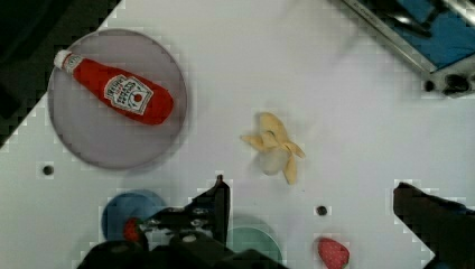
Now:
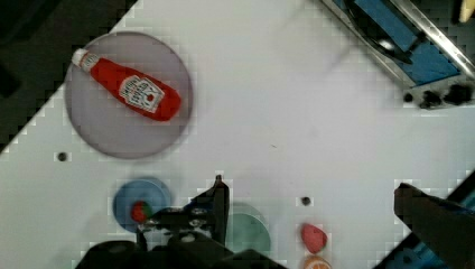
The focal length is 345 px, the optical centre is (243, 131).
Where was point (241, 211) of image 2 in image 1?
[247, 224]
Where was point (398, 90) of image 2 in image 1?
[416, 81]
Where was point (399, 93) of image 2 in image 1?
[418, 84]
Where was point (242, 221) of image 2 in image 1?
[249, 236]
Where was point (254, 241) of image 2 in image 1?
hidden
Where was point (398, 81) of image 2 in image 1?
[415, 67]
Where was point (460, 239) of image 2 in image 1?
on the gripper
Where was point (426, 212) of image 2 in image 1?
on the gripper
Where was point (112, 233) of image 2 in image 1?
hidden
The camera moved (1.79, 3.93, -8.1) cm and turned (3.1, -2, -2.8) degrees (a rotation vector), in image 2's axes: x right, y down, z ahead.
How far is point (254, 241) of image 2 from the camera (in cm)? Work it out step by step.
Same point in image 1: hidden, so can't triangulate
Depth by eye: about 61.7 cm
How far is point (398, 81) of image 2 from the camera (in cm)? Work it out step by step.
Same point in image 1: (415, 67)
Lens distortion: small
With the camera's turn undone = (415, 67) rotated by (-3.1, 2, 2.8) degrees = (431, 94)
Shift in x = 431 - 398 = 33 px
Pixels from centre = 431 - 243 = 188 px
Depth = (focal length * move right - pixels from centre * move ahead) / shift = (345 * 1.79 - 188 * (-8.1)) / 33 = (617.55 - (-1522.8)) / 33 = 2140.35 / 33 = 64.9 cm
